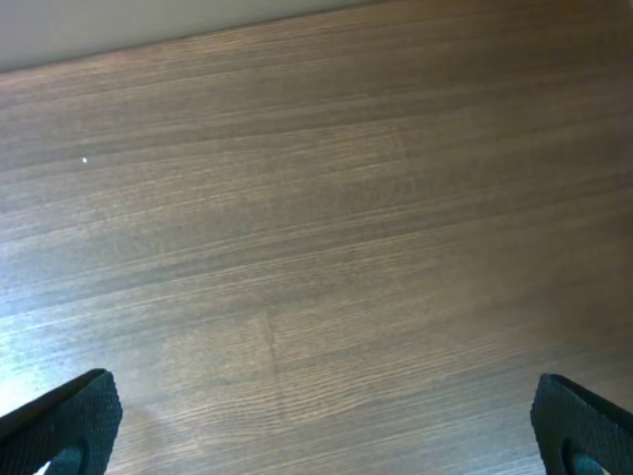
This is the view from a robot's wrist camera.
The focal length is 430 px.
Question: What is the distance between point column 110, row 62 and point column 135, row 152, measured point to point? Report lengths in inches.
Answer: Somewhere around 3.9 inches.

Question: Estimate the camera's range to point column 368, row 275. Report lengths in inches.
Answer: Depth: 15.6 inches.

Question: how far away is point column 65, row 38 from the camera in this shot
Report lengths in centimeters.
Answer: 39.8 centimeters, roughly.

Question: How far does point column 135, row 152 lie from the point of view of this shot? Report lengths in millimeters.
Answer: 408 millimeters.

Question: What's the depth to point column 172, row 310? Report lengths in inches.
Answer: That's 15.0 inches.

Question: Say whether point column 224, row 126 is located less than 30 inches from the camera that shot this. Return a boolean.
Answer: true

